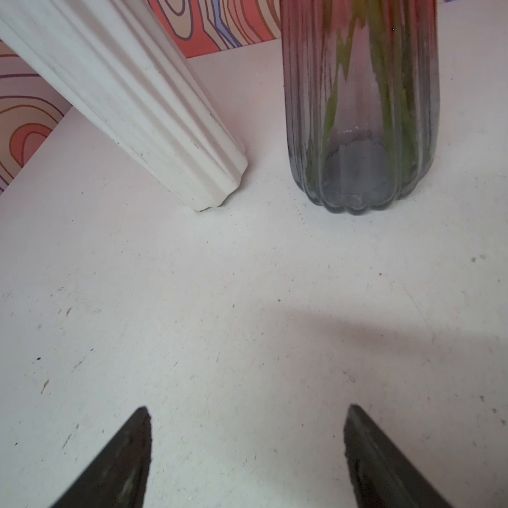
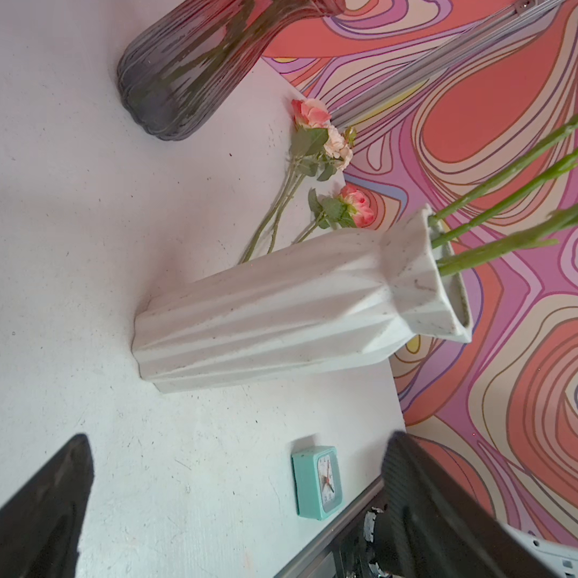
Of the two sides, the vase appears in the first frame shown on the right.
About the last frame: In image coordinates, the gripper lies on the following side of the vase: right.
